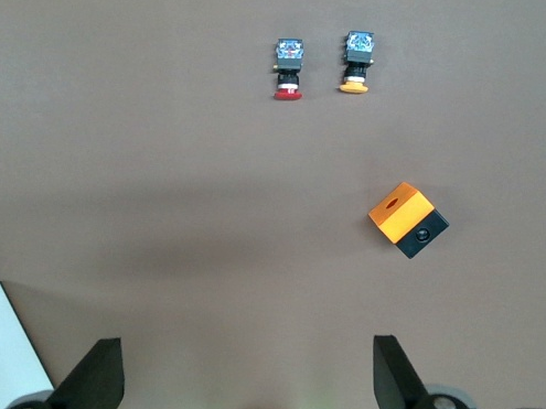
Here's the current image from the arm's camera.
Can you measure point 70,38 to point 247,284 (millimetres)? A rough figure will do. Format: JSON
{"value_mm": 446}
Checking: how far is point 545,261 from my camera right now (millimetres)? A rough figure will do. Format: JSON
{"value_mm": 648}
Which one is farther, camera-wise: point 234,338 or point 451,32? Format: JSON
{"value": "point 234,338"}
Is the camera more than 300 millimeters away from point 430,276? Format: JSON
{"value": true}
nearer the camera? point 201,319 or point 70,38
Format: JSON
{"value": "point 70,38"}
